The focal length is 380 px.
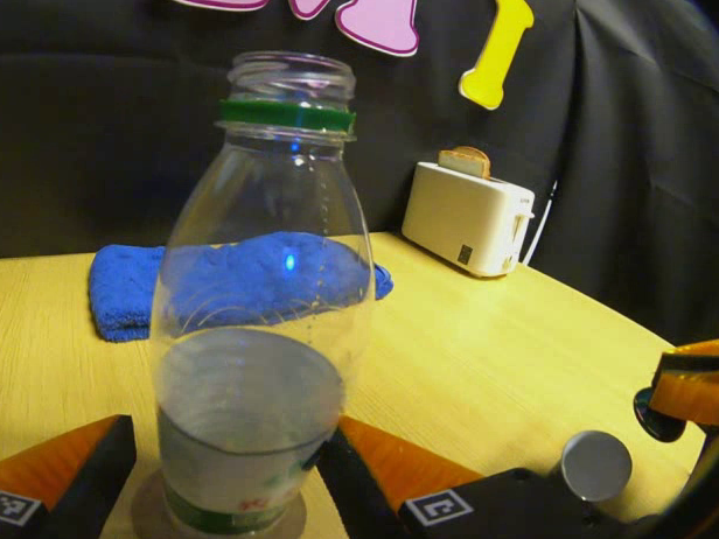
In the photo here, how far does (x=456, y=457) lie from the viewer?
0.239 m

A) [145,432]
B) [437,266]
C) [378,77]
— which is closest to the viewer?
[145,432]

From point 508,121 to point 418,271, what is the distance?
378 millimetres

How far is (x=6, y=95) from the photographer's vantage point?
17.8 centimetres

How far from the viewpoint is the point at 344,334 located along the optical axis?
9.2cm

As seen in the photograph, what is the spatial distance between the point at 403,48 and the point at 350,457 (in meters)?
0.519

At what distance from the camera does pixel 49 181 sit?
0.255 meters

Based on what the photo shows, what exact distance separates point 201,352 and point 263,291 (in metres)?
0.024

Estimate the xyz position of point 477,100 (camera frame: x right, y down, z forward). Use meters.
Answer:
(0.234, -0.317, 0.576)

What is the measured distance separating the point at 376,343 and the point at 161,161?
29.9cm

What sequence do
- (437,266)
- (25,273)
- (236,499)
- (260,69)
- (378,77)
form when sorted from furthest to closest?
(437,266), (378,77), (25,273), (236,499), (260,69)

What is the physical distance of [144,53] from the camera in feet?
0.808

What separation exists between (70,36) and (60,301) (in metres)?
0.288

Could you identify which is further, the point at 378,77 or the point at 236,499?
the point at 378,77

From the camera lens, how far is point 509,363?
37.6cm

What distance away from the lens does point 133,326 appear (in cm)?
25.7

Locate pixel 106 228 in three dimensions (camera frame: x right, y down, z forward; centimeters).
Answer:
(-26.4, -5.0, 32.6)

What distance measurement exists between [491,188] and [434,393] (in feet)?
1.101

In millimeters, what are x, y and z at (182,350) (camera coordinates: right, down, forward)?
(-42, 23, 82)

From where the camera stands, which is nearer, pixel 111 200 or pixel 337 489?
pixel 337 489

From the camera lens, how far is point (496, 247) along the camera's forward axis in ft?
1.764

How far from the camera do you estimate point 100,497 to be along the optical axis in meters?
0.076
